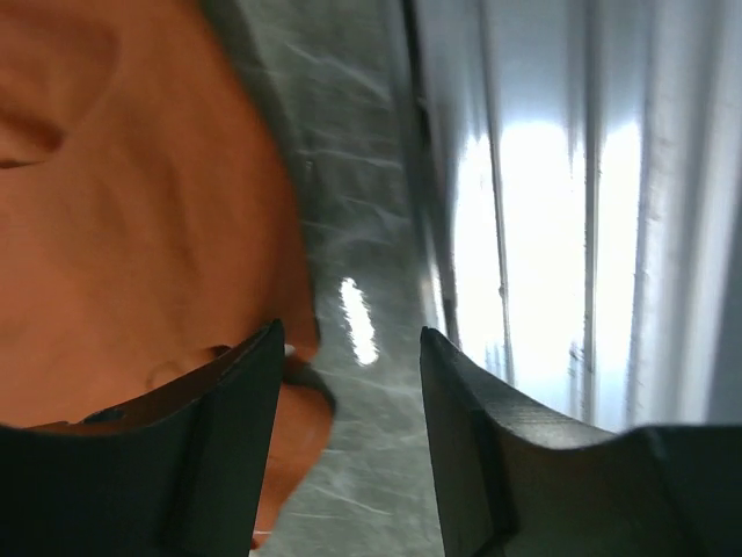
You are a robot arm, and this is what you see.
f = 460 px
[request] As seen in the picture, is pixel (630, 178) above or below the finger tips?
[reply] above
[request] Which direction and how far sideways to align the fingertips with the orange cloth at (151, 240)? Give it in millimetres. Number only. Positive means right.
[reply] -72
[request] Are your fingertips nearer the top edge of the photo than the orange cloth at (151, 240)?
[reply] no
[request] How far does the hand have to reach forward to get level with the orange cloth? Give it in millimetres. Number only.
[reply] 31
